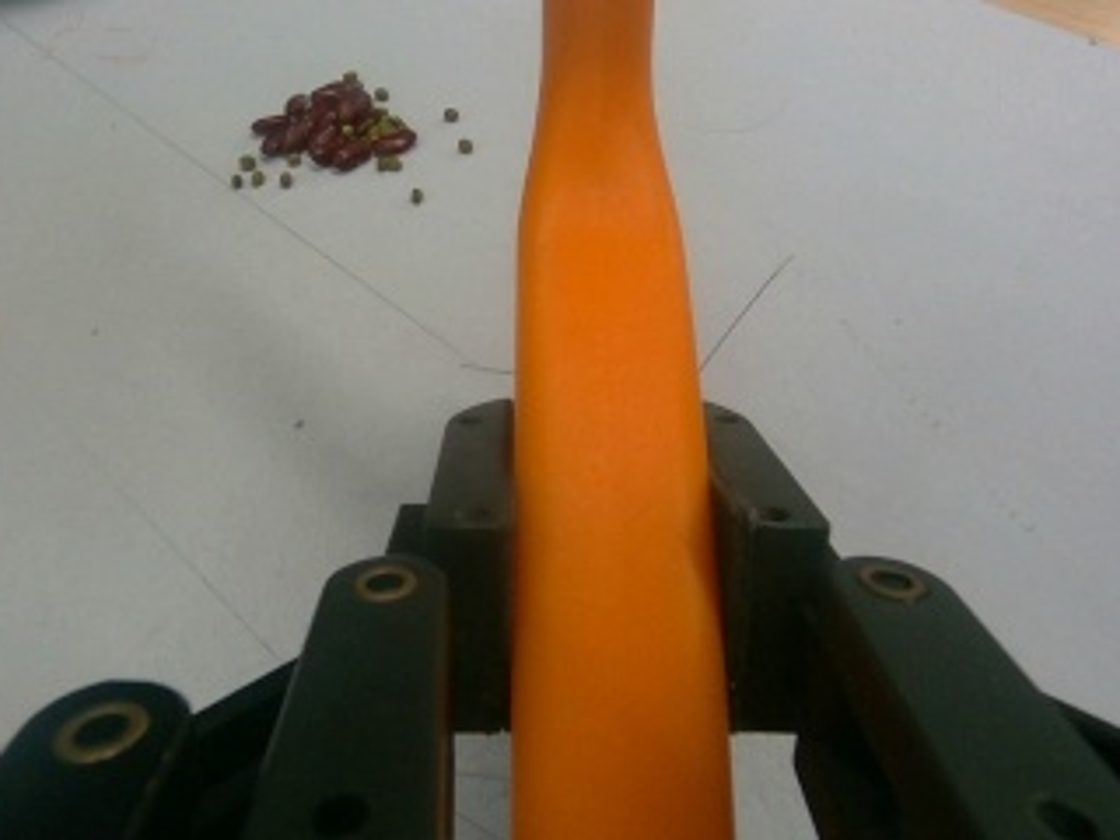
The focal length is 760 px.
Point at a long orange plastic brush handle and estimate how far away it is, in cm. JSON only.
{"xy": [621, 673], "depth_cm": 7.5}
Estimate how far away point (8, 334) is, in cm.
22.9
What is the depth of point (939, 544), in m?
0.19
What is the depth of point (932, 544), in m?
0.19
